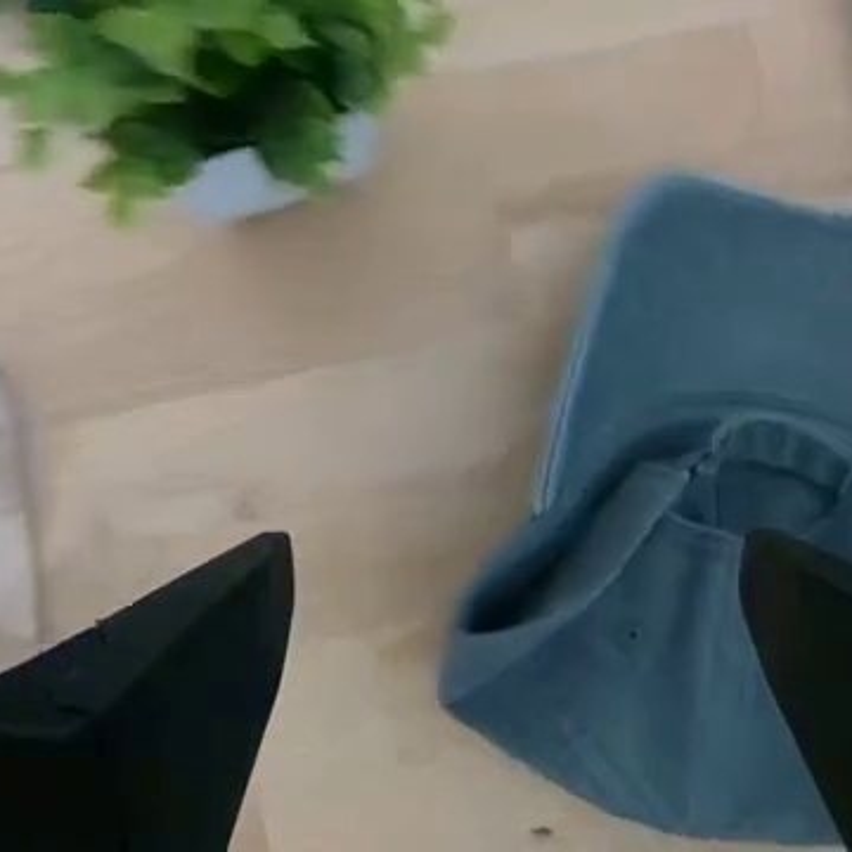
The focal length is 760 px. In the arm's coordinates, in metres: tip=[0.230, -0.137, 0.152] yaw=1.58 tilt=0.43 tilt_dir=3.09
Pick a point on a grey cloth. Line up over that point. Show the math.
Grey cloth: at (827, 382)
Spot straight below the gripper: (458, 514)
Offset right in the image ≈ 0.117 m
Offset up in the image ≈ 0.044 m
Image right, in the arm's axes = (cos(yaw), sin(yaw)) = (cos(1.58), sin(1.58)) = (-0.009, 1.000)
Image up, in the arm's axes = (-sin(yaw), cos(yaw)) = (-1.000, -0.009)
Move = offset right × image right + offset up × image up = 0.117 × (-0.009, 1.000) + 0.044 × (-1.000, -0.009) = (-0.045, 0.117) m
Target = tip + move = (0.230, -0.137) + (-0.045, 0.117) = (0.185, -0.020) m
Length of the move = √((-0.045)² + 0.117²) = 0.125 m
Lined up before the move (within 0.02 m)? 0.125 ≥ 0.02, so no
